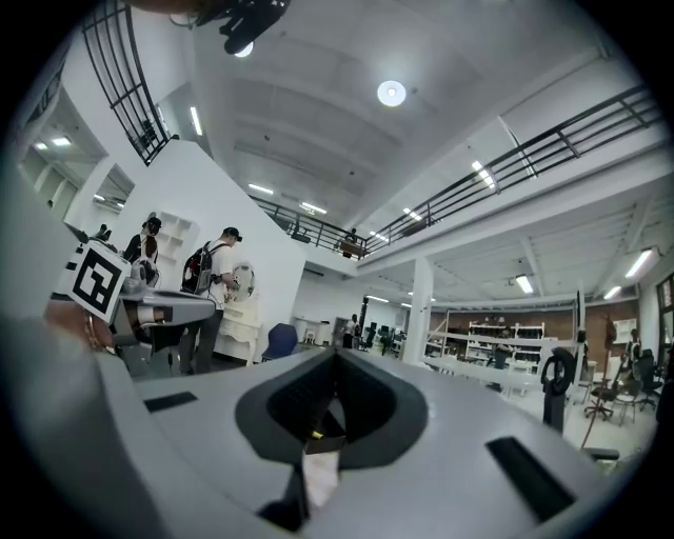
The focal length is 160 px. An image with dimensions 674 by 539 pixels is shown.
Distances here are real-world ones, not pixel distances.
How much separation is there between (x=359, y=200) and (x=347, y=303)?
4400mm

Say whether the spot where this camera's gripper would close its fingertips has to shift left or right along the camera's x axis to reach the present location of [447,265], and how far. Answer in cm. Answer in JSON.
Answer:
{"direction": "right", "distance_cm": 241.8}

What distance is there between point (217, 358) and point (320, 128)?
21.114 feet

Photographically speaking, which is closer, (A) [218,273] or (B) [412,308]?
(A) [218,273]

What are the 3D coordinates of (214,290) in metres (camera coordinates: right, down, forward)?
(-1.242, 0.196, 1.327)

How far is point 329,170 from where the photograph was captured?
5583 mm

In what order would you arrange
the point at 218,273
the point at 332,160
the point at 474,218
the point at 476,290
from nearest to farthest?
the point at 218,273 < the point at 474,218 < the point at 476,290 < the point at 332,160

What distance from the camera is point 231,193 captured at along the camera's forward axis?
7.833ft

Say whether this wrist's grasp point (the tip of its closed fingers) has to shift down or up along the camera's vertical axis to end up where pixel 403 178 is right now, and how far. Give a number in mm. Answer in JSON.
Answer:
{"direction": "up", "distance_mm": 2714}

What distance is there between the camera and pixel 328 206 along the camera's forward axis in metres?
7.697

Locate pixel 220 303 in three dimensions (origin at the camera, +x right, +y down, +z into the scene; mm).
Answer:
(-1199, 338, 1362)

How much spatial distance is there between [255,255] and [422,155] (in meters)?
4.620

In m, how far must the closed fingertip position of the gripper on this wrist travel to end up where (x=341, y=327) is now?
5.856

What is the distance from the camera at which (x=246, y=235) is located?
2420 mm

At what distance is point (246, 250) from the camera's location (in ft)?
7.833

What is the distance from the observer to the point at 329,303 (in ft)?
18.538

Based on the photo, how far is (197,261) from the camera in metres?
1.178

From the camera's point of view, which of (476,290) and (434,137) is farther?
(476,290)

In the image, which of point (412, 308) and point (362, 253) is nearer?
point (412, 308)

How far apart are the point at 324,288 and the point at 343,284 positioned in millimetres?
780

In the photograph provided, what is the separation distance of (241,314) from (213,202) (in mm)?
2004

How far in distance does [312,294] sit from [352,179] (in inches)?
185.56

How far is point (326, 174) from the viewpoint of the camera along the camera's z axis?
18.989ft

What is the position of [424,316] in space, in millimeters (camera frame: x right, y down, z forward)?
(1311, 710, 2220)

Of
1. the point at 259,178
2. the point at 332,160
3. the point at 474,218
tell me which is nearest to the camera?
the point at 474,218

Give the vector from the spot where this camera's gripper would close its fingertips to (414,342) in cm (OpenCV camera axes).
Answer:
(113.6, 104.3, 204.2)

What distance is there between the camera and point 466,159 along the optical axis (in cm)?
352.6
